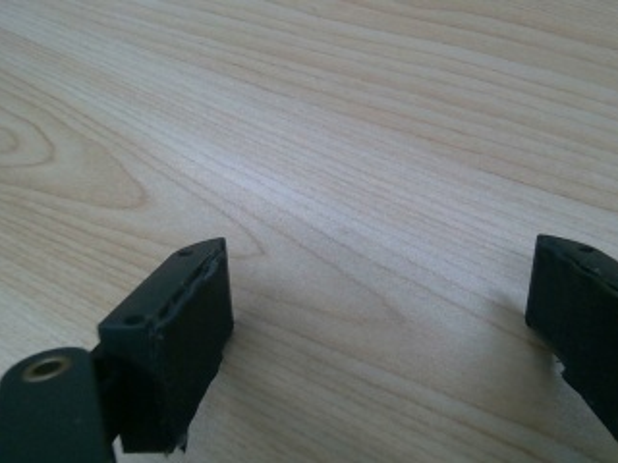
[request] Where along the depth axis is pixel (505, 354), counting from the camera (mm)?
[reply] 99 mm.
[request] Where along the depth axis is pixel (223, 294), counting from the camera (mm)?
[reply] 86 mm.
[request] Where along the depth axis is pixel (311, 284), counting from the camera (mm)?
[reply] 111 mm.
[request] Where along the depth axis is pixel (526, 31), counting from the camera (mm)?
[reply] 153 mm.
